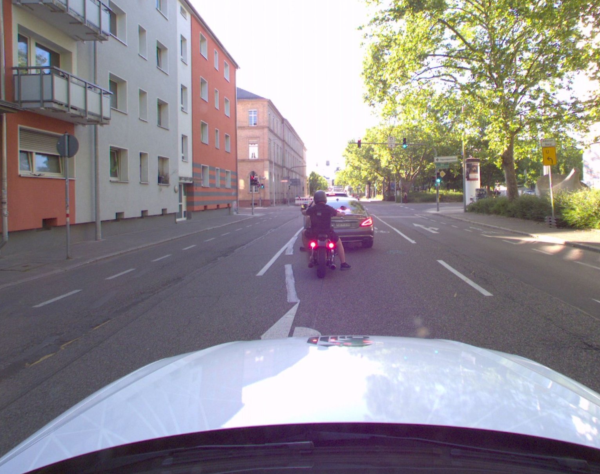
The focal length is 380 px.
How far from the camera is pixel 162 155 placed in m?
18.7

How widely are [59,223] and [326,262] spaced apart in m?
9.30

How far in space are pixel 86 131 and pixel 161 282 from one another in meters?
8.64

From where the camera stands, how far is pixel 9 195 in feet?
34.6

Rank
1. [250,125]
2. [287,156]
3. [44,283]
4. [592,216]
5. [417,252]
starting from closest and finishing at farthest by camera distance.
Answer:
1. [44,283]
2. [417,252]
3. [592,216]
4. [250,125]
5. [287,156]

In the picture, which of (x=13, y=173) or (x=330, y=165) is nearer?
(x=13, y=173)

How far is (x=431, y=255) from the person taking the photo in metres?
9.05

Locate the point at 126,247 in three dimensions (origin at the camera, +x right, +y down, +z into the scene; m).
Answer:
(-5.29, 0.25, 12.51)

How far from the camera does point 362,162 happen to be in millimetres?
74428

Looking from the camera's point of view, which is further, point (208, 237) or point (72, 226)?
point (208, 237)

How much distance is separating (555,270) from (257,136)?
44485 mm

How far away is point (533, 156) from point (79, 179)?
25737 mm

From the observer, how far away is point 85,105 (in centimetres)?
1147

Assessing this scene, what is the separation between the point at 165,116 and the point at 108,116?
7.06 metres

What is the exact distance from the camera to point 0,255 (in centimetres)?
1046

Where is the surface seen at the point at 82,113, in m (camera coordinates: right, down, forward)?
(-7.03, -4.05, 12.77)

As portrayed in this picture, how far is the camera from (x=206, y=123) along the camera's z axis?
24690 mm

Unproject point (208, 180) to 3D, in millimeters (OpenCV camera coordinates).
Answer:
(-5863, -3739, 25323)

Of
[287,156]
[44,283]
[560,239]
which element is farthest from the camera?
[287,156]

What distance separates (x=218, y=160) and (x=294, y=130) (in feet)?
148

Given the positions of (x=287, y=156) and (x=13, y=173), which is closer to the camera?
(x=13, y=173)

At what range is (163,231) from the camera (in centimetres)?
1723

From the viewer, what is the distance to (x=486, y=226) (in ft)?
55.1
